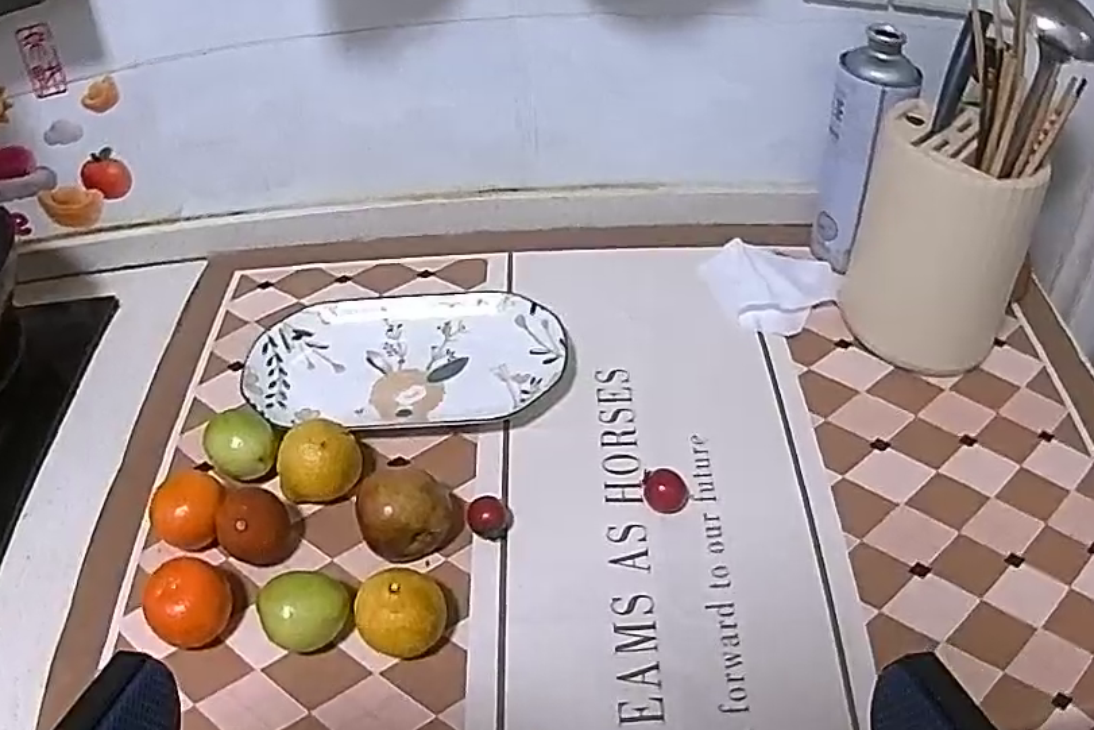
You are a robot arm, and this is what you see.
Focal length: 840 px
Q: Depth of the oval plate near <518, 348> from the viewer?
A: 72.2 centimeters
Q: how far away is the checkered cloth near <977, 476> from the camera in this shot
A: 60.6 centimeters
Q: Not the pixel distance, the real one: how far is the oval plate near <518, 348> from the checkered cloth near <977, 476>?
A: 40.3 centimeters
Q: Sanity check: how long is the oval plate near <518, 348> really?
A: 28.5 centimeters
